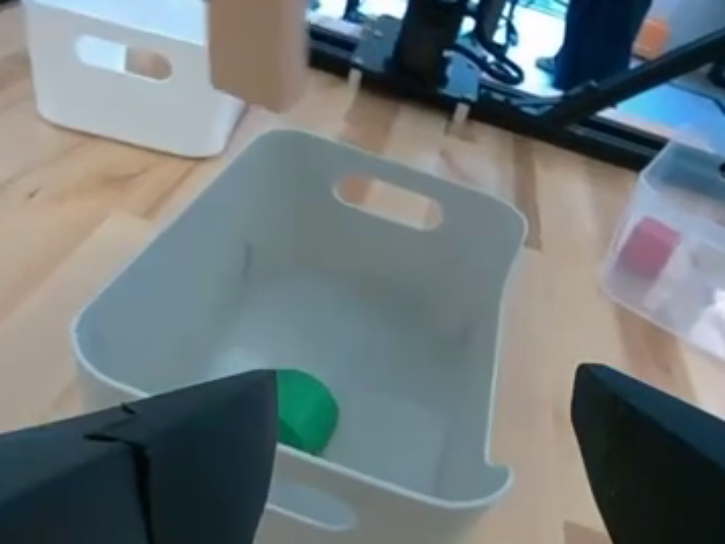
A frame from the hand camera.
pre-approach end effector alignment for the green round block: left by 1.4 inches, down by 3.4 inches
gripper advance to level with the green round block: 5.6 inches
